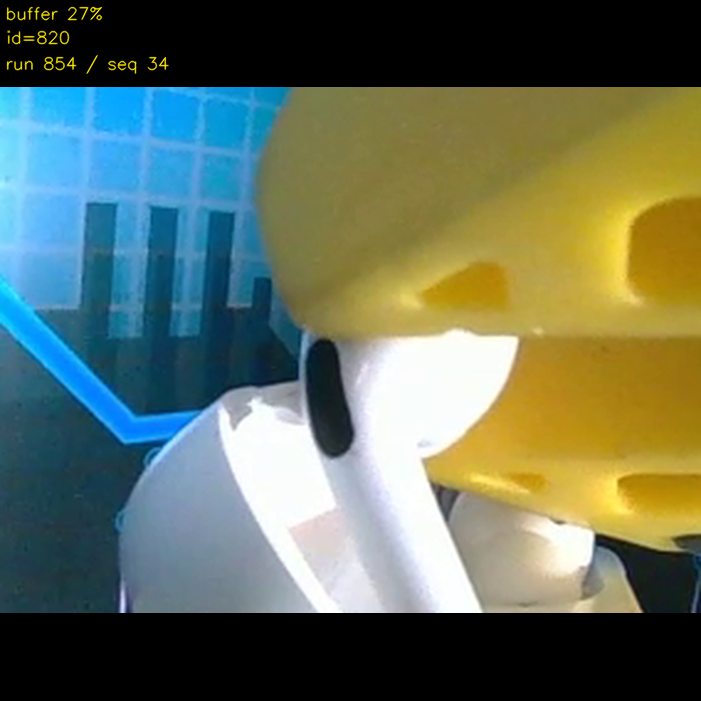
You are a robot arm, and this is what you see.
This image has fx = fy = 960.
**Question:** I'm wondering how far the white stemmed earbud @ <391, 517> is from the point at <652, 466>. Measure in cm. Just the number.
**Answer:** 2.8

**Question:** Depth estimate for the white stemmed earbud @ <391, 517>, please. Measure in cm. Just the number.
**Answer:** 6.1

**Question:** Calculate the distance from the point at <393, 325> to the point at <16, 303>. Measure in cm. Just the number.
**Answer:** 57.2

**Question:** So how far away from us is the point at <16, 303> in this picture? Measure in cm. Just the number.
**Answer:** 59.7

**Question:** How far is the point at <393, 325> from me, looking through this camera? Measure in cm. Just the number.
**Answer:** 6.0

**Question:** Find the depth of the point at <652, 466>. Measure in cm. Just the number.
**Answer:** 7.8

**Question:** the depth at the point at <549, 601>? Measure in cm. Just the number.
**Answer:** 7.5

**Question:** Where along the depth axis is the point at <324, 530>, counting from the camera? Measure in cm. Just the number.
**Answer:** 6.6

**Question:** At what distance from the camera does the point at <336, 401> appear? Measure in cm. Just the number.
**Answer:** 6.3

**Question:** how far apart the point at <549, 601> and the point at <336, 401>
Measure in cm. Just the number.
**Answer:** 2.6

